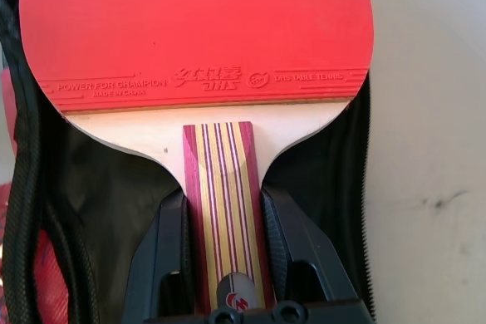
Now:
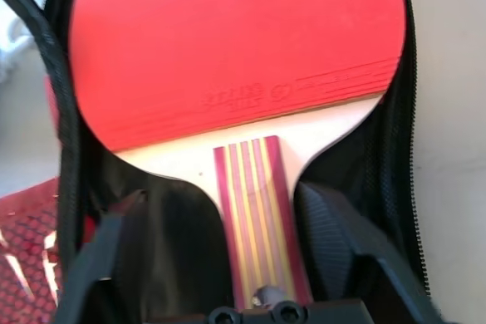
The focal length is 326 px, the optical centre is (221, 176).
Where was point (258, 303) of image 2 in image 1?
hidden
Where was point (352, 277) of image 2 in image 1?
on the gripper
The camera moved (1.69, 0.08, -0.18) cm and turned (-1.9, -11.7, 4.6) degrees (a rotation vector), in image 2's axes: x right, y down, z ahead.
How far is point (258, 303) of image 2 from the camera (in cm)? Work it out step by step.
In image 1: hidden, so can't triangulate
Estimated depth: about 11.5 cm
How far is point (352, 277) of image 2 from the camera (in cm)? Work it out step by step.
In image 1: it moves with the camera, so can't triangulate
Estimated depth: about 8.9 cm
